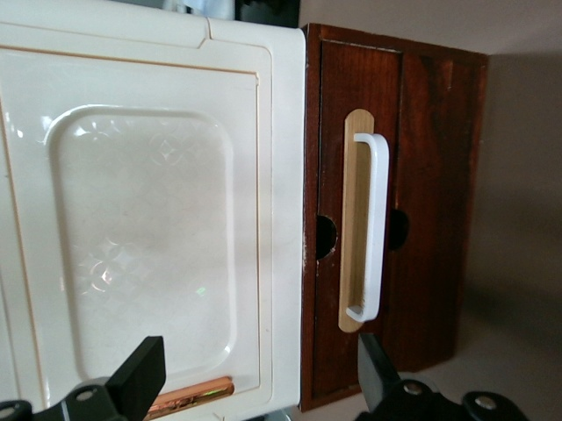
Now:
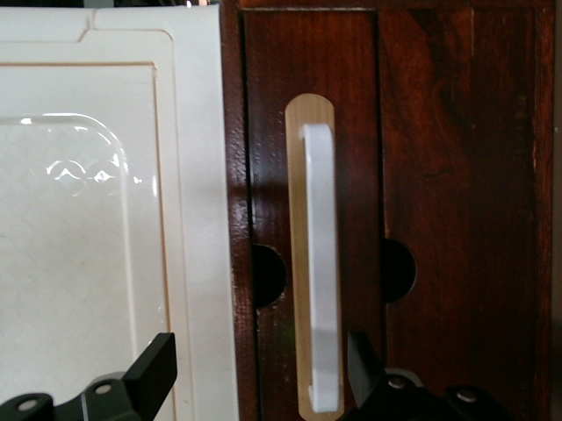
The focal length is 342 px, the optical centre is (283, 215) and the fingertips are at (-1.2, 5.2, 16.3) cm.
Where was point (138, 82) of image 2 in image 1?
[244, 88]
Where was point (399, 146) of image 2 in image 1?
[407, 149]
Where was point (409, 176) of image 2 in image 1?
[411, 169]
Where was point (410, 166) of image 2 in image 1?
[412, 162]
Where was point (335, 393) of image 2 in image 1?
[377, 307]
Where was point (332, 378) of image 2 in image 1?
[375, 299]
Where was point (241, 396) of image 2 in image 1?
[305, 320]
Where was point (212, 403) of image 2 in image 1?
[284, 329]
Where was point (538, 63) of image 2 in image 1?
[478, 100]
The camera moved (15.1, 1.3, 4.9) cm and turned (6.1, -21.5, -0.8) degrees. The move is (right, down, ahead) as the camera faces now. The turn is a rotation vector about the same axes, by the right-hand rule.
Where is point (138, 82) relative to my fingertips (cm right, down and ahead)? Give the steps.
In image 1: (244, 88)
Lens distortion: small
Corrected for the turn = (244, 88) rotated by (-6.1, 21.5, 0.8) degrees = (375, 126)
Parallax in x = 375 - 138 = 237 px
Pixels from centre = 375 - 283 = 92 px
Depth = (focal length × move right - pixels from centre × move ahead) / parallax = (342 × 15.1 - 92 × 4.9) / 237 = (5164.2 - 450.8) / 237 = 4713.4 / 237 = 19.9 cm
Right of the camera = (x - centre x) × depth / focal length = (138 - 283) × 19.9 / 342 = -8.4 cm
Down from the camera = (y - centre y) × depth / focal length = (82 - 215) × 19.9 / 342 = -7.7 cm
Offset = (right, down, depth) - fingertips = (-8.4, -7.7, 19.9) - (-1.2, 5.2, 16.3) = (-7.2, -12.9, 3.6) cm
Between the fingers? no
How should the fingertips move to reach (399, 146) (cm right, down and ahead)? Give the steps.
In image 1: (407, 149)
Lens distortion: small
Corrected for the turn = (407, 149) rotated by (-6.1, 21.5, 0.8) degrees = (582, 178)
Parallax in x = 582 - 399 = 183 px
Pixels from centre = 582 - 283 = 299 px
Depth = (focal length × move right - pixels from centre × move ahead) / parallax = (342 × 15.1 - 299 × 4.9) / 183 = (5164.2 - 1465.1) / 183 = 3699.1 / 183 = 20.2 cm
Right of the camera = (x - centre x) × depth / focal length = (399 - 283) × 20.2 / 342 = 6.9 cm
Down from the camera = (y - centre y) × depth / focal length = (146 - 215) × 20.2 / 342 = -4.1 cm
Offset = (right, down, depth) - fingertips = (6.9, -4.1, 20.2) - (-1.2, 5.2, 16.3) = (8.1, -9.3, 3.9) cm
Between the fingers? no
